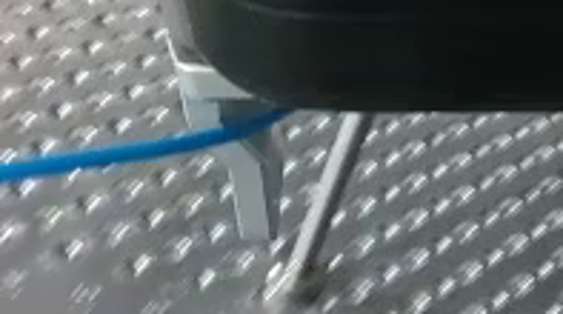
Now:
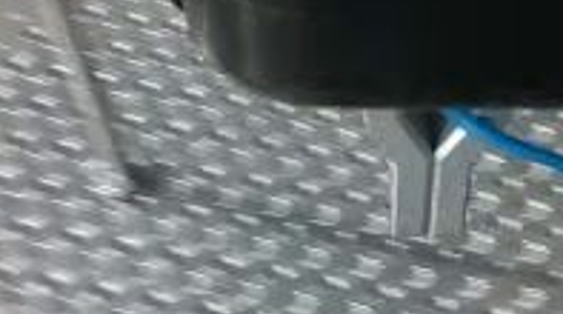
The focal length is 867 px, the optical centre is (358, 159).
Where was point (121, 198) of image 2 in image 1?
out of view
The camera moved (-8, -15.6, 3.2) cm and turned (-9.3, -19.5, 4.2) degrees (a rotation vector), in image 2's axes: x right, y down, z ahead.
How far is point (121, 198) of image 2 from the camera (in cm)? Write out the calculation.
Match in image 1: out of view, so can't triangulate
Estimated depth ≈ 34.3 cm
